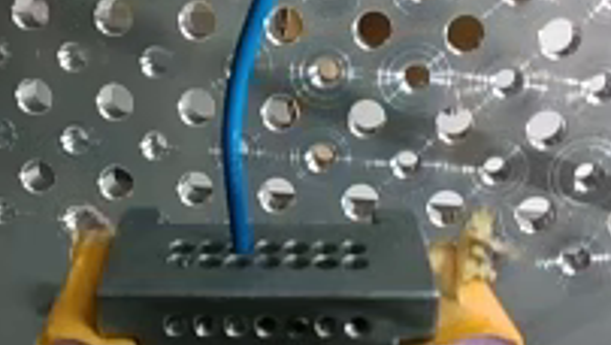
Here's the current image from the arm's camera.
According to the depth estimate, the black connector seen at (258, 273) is 11.8 cm from the camera.
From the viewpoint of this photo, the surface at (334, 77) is 20.9 cm away.
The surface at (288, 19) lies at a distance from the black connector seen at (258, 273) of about 10.3 cm.
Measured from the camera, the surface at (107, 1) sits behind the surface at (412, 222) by 8.0 cm.
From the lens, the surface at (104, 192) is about 22.2 cm away.
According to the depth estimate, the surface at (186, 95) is 21.4 cm from the camera.
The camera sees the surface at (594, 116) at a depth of 20.6 cm.
